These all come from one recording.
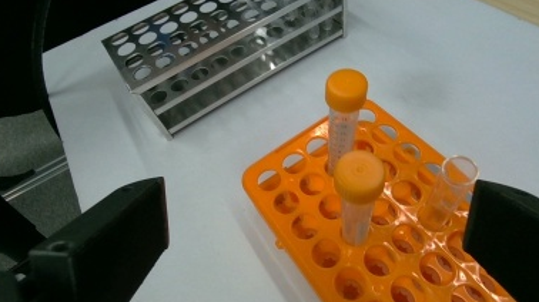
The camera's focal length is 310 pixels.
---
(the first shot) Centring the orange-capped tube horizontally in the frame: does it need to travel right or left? left
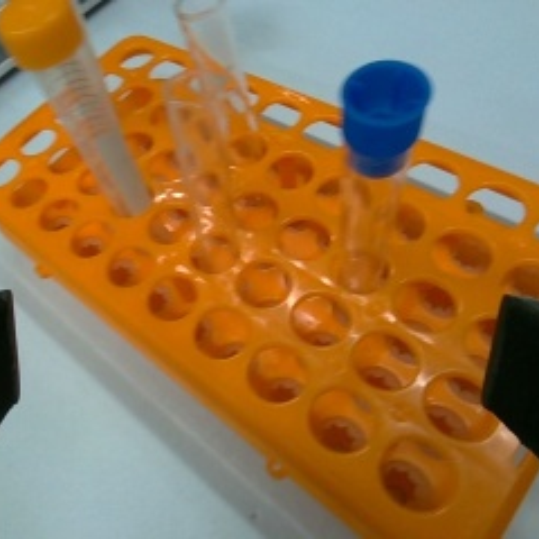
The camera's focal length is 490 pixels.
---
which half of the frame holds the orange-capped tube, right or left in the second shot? left
